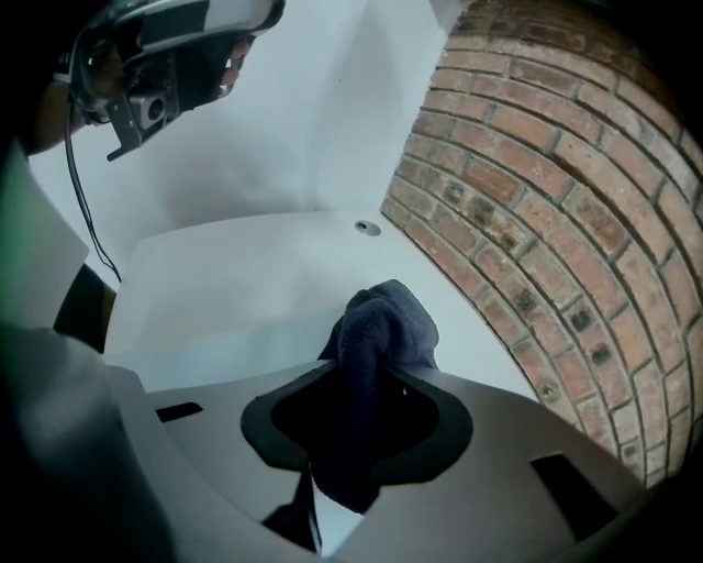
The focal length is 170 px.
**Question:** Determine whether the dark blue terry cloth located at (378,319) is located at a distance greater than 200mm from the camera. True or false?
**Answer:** False

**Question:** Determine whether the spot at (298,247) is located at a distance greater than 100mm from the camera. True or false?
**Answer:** True

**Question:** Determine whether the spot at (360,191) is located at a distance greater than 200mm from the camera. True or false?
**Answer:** True

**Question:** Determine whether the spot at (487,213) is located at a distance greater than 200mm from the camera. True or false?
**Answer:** True

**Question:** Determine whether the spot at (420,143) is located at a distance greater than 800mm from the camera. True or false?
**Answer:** False

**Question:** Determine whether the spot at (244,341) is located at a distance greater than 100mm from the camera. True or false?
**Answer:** True

